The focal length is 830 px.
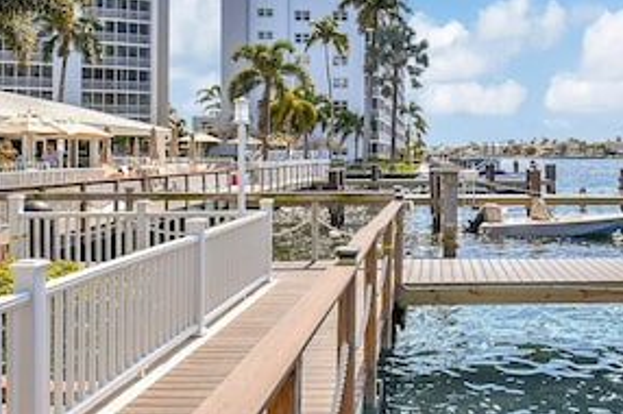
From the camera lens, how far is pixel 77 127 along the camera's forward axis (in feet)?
91.8

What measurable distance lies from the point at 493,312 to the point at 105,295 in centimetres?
864

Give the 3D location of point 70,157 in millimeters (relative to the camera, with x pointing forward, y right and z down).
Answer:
(37716, -10082, -2132)

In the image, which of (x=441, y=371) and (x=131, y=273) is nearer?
(x=131, y=273)

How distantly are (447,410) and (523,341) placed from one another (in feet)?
10.0

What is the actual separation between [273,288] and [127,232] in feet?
8.50

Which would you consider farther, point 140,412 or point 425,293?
point 425,293

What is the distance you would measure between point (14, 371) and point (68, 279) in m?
0.61

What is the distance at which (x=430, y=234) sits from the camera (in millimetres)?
26441

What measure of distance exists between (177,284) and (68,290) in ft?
6.40

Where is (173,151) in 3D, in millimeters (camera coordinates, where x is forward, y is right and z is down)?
(56351, -8780, -3660)

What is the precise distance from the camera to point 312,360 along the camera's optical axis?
23.5 feet

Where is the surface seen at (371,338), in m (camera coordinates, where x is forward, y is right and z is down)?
(7.62, 0.56, 1.20)

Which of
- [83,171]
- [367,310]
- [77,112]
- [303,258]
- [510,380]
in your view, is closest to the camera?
[367,310]

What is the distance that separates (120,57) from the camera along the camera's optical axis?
80554 millimetres

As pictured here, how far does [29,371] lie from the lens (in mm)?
4583

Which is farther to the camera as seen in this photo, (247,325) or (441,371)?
(441,371)

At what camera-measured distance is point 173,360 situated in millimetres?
6688

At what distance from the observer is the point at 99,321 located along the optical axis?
536 cm

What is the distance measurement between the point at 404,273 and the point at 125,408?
5916mm

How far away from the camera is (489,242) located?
23728 millimetres

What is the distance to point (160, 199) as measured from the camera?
50.9 feet

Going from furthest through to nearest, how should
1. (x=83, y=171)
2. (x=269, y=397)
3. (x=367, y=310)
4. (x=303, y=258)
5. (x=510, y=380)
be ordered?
(x=83, y=171) → (x=303, y=258) → (x=510, y=380) → (x=367, y=310) → (x=269, y=397)
